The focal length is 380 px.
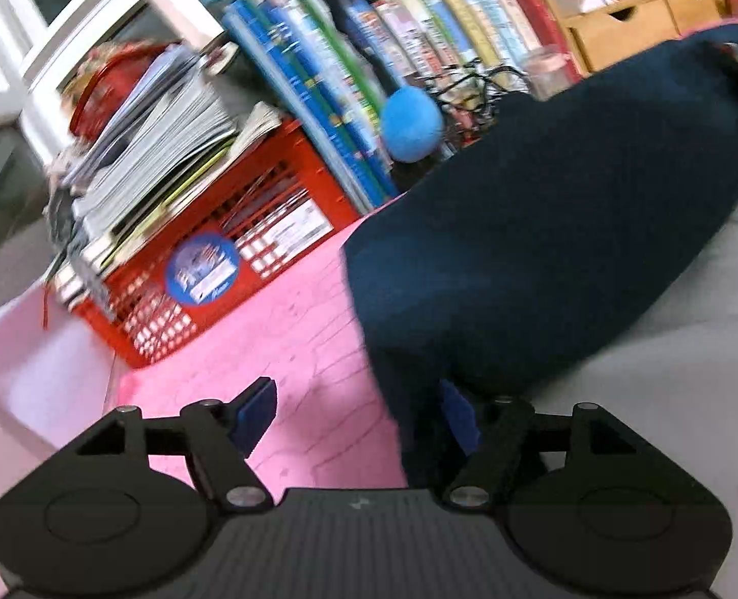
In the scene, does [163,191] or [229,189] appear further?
[229,189]

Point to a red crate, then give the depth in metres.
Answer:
(219,259), 0.395 metres

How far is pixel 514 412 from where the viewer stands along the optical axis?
0.10 m

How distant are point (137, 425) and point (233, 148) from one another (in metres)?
0.26

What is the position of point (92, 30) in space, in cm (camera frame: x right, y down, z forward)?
(-46.2, -45.1, 38.5)

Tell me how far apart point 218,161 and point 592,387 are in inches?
11.80

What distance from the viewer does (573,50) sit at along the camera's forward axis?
0.35 meters

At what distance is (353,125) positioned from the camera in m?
0.37

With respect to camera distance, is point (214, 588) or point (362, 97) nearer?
point (214, 588)

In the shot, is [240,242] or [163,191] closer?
[163,191]

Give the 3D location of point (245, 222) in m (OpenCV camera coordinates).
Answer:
(-0.130, -0.081, 0.381)

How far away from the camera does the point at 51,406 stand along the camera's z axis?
28.9cm

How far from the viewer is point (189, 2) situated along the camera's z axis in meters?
0.28

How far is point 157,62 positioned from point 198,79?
0.200 feet

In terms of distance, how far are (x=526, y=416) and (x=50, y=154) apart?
2.415 feet

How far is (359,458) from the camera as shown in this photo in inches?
6.43

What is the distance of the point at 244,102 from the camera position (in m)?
0.31

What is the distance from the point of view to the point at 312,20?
1.044ft
